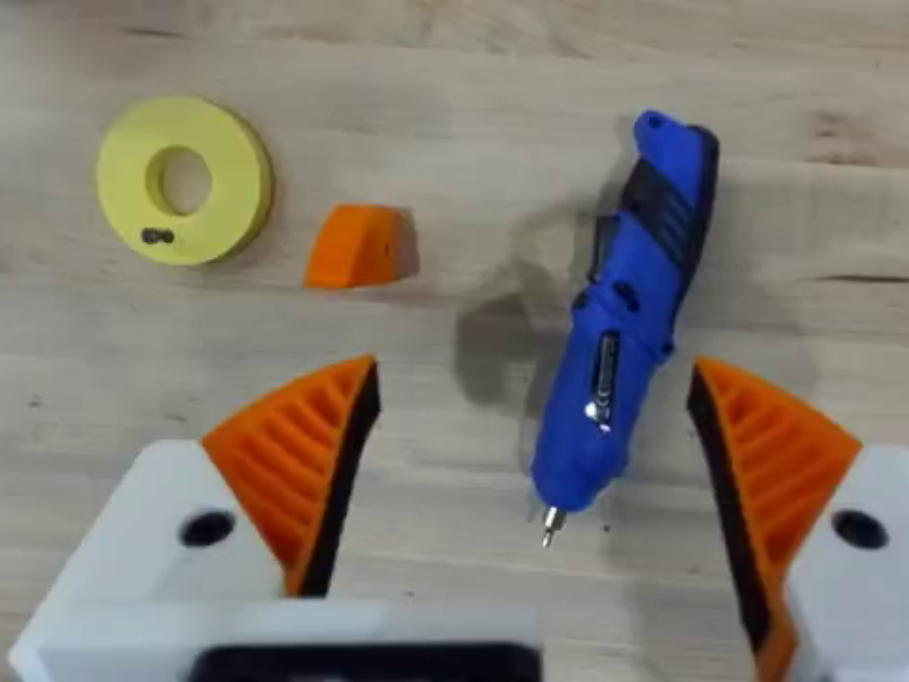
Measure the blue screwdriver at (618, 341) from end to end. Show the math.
Actual size ≈ 20.1 cm
Endpoints: (570, 512), (681, 124)
Size in pixels = √((681 - 570)² + (512 - 124)²) = 404 px
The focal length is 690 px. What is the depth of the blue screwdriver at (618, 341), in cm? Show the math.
Distance from the camera = focal length × actual size / size in pixels = 690 × 20.1 / 404 = 34.3 cm
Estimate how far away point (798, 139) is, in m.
0.36
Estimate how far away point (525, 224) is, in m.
0.38
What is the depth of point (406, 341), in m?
0.39
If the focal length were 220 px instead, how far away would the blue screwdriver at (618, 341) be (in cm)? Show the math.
Distance from the camera = focal length × actual size / size in pixels = 220 × 20.1 / 404 = 10.9 cm
